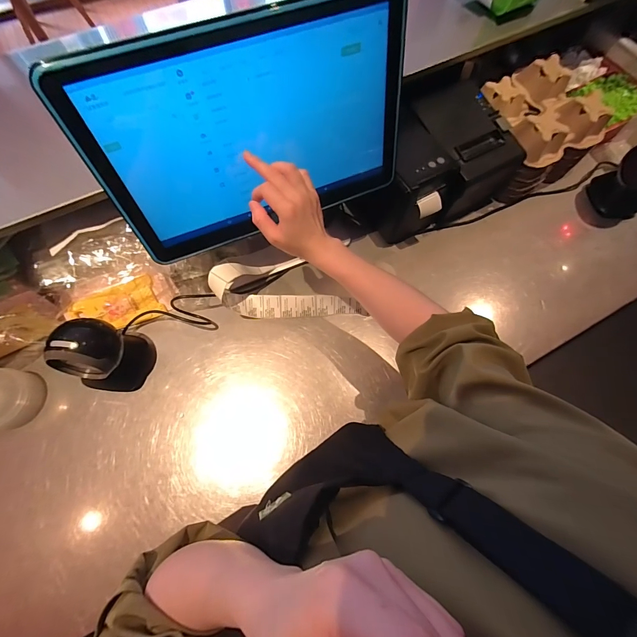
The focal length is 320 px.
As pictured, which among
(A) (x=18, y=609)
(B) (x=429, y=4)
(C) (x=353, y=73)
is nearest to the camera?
(C) (x=353, y=73)

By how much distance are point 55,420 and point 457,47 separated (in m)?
0.98

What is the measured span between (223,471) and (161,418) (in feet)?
0.43

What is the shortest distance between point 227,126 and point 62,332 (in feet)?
1.16

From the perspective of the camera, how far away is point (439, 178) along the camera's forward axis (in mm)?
535

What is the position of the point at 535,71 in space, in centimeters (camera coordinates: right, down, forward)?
(41.7, -47.5, 61.7)

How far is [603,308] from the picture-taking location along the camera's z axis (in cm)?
59.5

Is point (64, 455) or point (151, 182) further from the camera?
point (64, 455)

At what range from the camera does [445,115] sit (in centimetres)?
57.1

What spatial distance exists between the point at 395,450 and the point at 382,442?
0.02 m

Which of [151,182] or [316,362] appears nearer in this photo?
[151,182]

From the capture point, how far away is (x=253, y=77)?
0.35 meters

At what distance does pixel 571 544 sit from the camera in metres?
0.16

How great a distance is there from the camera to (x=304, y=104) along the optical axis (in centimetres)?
39.8

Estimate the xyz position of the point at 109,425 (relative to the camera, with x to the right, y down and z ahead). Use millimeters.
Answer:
(-332, 170, 511)

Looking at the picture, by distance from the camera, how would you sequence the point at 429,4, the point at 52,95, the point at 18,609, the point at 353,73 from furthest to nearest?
the point at 429,4, the point at 18,609, the point at 353,73, the point at 52,95

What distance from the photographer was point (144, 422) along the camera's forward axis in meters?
0.51

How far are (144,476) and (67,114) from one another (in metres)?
0.47

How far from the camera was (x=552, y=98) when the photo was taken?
0.64 m

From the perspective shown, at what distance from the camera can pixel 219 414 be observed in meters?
0.53

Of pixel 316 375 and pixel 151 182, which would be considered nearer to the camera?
pixel 151 182

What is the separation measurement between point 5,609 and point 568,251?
1.07m

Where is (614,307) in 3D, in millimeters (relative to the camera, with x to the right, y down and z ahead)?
(557, -20, 605)
